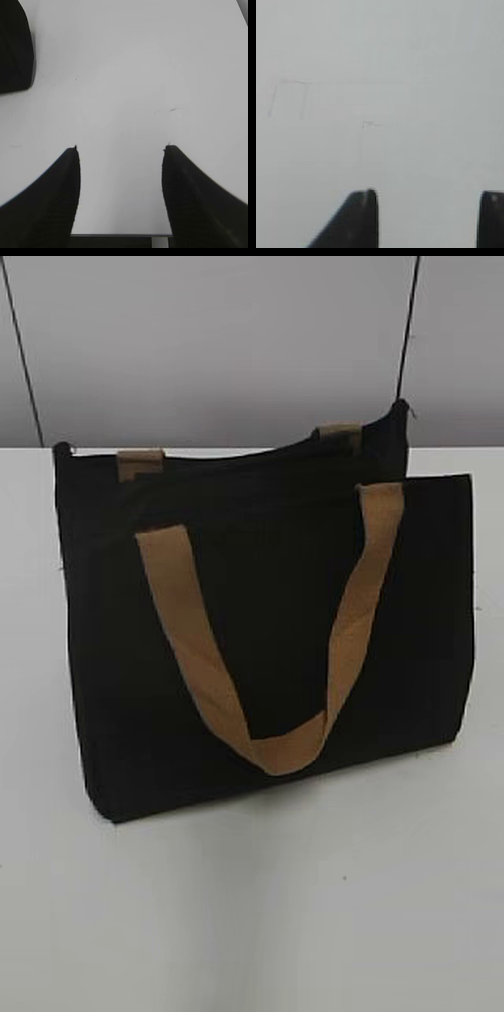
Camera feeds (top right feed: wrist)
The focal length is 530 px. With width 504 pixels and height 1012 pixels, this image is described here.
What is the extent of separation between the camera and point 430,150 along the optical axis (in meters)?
0.439

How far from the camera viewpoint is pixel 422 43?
519mm

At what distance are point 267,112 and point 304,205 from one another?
95mm

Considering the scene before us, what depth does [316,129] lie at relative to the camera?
44.6cm

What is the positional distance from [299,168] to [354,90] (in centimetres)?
9.2

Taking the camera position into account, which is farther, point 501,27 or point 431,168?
point 501,27

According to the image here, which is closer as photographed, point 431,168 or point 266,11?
point 431,168

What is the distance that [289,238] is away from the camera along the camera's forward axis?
386 millimetres

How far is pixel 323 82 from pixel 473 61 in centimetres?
14.5

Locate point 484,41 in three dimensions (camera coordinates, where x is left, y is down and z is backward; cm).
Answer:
(-10.5, -8.3, -52.7)

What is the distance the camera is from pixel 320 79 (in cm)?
48.1

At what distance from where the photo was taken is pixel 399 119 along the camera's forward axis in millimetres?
457

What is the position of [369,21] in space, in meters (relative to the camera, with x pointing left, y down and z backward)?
(0.011, -0.103, -0.535)

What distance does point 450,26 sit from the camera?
1.761 ft

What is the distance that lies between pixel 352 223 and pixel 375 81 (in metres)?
0.386

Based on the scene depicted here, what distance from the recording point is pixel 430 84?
0.485 metres

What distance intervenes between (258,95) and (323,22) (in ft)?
0.361

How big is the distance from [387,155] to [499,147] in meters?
0.094

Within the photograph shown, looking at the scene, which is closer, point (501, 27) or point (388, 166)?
point (388, 166)

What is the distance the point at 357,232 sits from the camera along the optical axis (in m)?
0.098

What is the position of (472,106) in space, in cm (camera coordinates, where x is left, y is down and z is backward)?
(-8.2, -1.5, -47.1)
